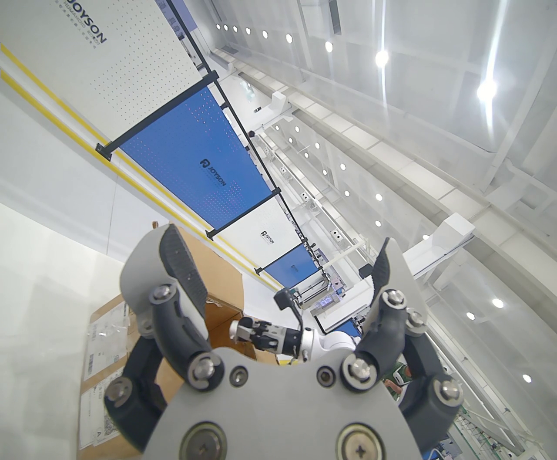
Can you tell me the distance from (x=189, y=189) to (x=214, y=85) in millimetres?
1074

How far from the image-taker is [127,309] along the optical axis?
0.340 m

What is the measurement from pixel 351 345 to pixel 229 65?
9.911 m

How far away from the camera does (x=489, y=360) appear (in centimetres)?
514.6

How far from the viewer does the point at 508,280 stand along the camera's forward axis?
12.511 ft

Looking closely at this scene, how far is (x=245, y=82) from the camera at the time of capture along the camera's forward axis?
7.663m

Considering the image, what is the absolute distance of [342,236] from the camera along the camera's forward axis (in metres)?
7.191

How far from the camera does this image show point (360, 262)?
22.907 feet

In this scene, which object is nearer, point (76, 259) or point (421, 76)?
point (76, 259)

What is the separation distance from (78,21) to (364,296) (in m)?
5.940

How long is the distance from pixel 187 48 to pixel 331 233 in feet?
20.812

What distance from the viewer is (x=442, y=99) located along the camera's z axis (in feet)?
11.361

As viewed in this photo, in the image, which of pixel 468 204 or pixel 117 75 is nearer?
pixel 117 75

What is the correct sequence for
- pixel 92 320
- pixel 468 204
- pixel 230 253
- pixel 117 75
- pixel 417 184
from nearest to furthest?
pixel 92 320 < pixel 117 75 < pixel 230 253 < pixel 468 204 < pixel 417 184

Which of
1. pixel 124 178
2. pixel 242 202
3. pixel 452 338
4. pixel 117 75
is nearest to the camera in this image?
pixel 117 75

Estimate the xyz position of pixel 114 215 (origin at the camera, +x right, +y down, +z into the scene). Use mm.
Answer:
(-1224, -105, 1457)

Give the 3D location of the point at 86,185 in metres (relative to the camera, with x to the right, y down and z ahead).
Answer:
(-1.354, -0.307, 1.361)

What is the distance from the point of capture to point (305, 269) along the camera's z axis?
4533 mm

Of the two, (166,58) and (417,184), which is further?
(417,184)

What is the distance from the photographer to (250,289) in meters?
3.310

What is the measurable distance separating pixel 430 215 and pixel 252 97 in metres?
7.123

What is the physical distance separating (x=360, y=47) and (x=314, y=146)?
3378 millimetres

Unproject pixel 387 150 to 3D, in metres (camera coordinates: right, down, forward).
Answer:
(2.569, -1.951, 5.045)
